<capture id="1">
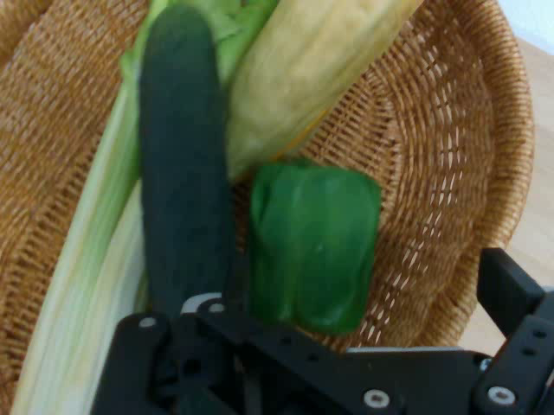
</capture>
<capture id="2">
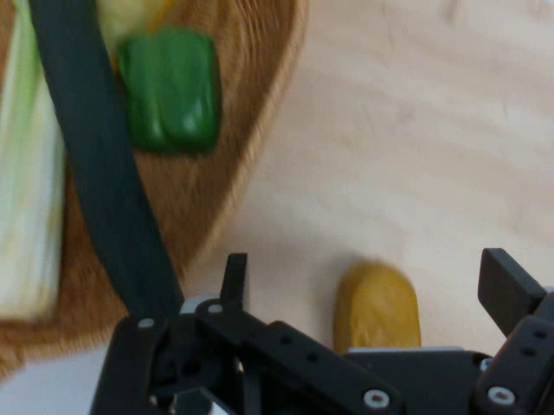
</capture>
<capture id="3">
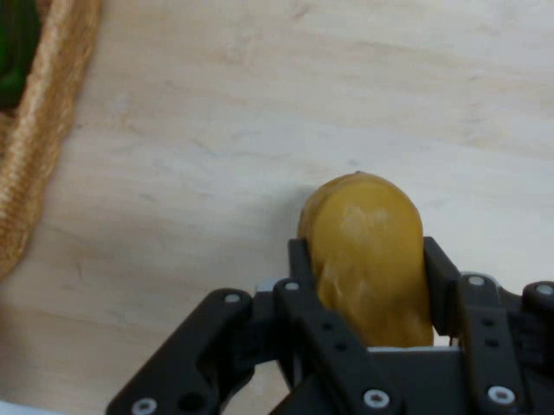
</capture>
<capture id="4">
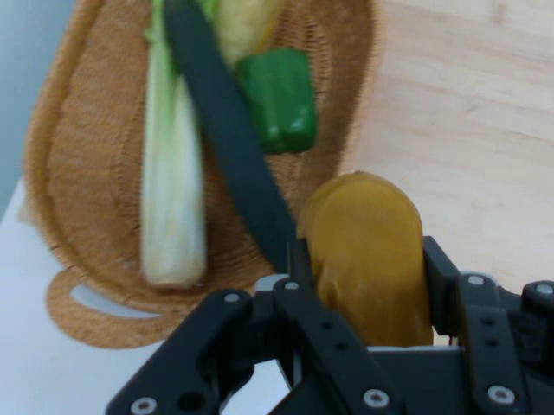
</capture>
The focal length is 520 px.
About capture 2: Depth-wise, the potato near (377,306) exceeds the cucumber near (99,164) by 6.9 centimeters.
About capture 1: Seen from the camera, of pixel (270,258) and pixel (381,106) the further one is pixel (381,106).
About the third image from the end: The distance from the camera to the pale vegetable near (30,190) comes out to 33.9 centimeters.
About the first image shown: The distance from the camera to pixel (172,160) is 18.8 centimeters.
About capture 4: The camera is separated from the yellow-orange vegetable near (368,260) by 16.8 centimeters.
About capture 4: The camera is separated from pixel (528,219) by 47.1 centimeters.
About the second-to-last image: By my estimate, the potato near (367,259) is 16.8 centimeters from the camera.
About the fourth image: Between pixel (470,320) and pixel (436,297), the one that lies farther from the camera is pixel (436,297).
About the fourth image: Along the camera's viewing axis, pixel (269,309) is 14.4 centimeters out.
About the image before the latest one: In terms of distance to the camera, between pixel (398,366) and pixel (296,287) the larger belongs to pixel (296,287).
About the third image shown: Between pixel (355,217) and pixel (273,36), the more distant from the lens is pixel (273,36).
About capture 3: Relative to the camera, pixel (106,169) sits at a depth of 28.6 centimeters.
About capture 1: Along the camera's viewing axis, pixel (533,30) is 37.8 centimeters out.
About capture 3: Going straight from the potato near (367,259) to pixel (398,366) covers 5.7 centimeters.
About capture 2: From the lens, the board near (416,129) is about 42.3 centimeters away.
